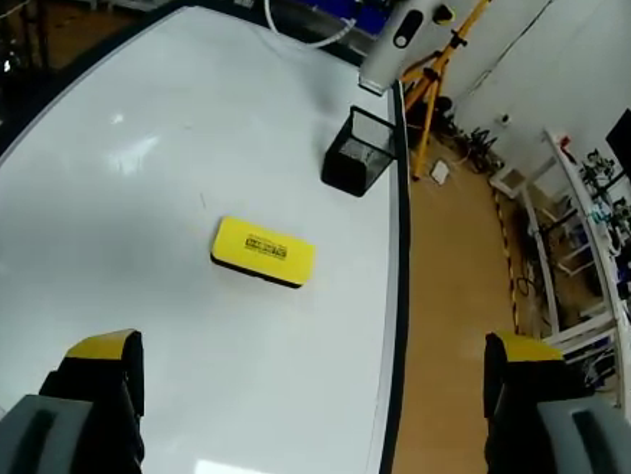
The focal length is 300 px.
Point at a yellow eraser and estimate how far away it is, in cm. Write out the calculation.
Position in the image: (247, 248)
Endpoints: (216, 238), (311, 268)
Size in the image = √((311 - 216)² + (268 - 238)²) = 100 px
Real size ≈ 10.8 cm
Depth = focal length × real size / size in the image = 300 × 10.8 / 100 = 32.4 cm
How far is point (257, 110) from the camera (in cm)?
47.9
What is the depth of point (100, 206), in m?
0.289
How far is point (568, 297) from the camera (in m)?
2.009
